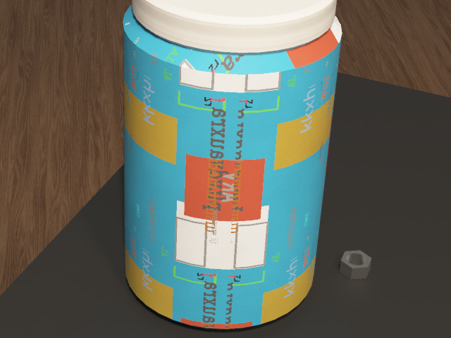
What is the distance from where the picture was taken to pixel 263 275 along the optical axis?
1.424 ft

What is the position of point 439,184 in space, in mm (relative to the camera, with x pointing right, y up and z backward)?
(113, -8, -557)

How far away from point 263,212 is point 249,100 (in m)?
0.052

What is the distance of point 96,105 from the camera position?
5.162ft

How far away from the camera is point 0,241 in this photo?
1.285 m

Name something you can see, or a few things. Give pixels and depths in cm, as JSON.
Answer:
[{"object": "nut", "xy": [355, 265], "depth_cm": 48.5}]

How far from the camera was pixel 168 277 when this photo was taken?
0.438 m

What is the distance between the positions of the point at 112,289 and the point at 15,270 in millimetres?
794

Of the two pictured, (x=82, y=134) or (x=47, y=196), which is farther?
(x=82, y=134)

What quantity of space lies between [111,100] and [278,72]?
1.222 metres

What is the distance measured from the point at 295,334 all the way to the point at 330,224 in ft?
0.278

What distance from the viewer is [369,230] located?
52.0cm

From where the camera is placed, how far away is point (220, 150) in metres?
0.397

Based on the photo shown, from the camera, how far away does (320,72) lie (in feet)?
1.303

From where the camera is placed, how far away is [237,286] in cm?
43.4

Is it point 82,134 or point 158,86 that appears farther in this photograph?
point 82,134

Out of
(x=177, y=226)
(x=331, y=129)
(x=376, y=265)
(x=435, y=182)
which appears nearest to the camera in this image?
(x=177, y=226)

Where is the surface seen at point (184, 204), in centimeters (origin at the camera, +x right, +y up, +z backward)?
(-1.6, -1.4, -41.4)
